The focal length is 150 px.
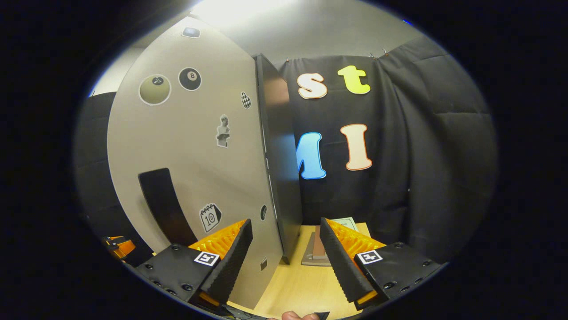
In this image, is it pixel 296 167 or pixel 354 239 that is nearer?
pixel 354 239

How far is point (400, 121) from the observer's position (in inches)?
25.31

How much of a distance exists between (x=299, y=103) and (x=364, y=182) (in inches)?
27.48

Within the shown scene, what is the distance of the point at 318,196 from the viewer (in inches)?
33.69

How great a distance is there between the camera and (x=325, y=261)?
0.471m

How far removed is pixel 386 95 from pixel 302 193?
3.114ft

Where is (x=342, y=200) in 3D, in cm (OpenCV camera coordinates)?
(37.0, 26.5, 82.6)

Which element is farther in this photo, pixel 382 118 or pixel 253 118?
pixel 382 118

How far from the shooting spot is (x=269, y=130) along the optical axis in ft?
1.255

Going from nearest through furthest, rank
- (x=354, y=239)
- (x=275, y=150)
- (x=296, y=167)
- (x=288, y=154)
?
(x=354, y=239)
(x=275, y=150)
(x=288, y=154)
(x=296, y=167)

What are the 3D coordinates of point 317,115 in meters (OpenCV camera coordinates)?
(0.200, -0.334, 0.821)

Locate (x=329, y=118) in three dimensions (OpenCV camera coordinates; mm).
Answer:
(279, -315, 810)

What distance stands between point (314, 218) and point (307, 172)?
367 mm

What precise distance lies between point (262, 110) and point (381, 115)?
79.8 cm

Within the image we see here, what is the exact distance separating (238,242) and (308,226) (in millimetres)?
850

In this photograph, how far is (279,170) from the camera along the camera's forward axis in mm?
441

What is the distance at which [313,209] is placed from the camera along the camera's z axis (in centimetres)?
87.0

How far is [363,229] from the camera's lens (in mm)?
662

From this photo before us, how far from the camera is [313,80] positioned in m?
0.808

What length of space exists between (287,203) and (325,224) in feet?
1.234

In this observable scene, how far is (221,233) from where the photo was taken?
10.9 centimetres

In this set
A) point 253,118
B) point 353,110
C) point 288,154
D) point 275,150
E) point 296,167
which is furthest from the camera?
point 353,110

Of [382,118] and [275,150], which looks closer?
[275,150]
